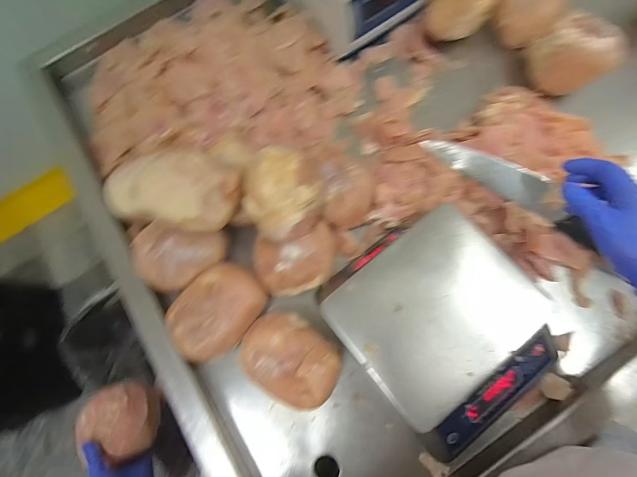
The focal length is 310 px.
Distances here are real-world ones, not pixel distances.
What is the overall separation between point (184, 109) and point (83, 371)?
735mm

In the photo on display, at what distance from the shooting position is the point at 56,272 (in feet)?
4.68

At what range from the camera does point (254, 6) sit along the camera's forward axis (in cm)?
66.6

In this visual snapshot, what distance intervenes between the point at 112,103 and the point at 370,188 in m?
0.52

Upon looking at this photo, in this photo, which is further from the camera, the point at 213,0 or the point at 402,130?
the point at 213,0

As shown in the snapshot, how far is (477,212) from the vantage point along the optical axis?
0.50 m

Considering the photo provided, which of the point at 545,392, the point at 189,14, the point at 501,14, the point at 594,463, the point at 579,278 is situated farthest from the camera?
the point at 189,14

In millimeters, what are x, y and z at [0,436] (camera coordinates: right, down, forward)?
(-1186, 740, 1167)

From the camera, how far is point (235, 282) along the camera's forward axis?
447 mm

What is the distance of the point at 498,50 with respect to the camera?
0.61 metres

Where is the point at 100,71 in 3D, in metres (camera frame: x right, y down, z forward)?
(-0.457, -0.351, 0.656)

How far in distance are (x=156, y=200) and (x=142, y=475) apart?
0.42 m

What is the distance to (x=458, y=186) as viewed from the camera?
0.51 metres

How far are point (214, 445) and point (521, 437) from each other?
410 mm

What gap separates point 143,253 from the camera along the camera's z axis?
45.8 centimetres

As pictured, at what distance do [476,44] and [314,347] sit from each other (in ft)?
2.12

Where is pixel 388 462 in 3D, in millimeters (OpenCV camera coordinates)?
(98, 312, 434)

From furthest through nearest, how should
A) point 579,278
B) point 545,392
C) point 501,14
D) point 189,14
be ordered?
point 189,14, point 501,14, point 579,278, point 545,392

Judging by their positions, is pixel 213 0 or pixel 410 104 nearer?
pixel 410 104

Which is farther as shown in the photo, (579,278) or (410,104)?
(410,104)

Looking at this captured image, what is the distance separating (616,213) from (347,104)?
1.492ft

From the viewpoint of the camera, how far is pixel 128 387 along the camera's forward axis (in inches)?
20.79

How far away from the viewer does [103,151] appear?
1.884ft
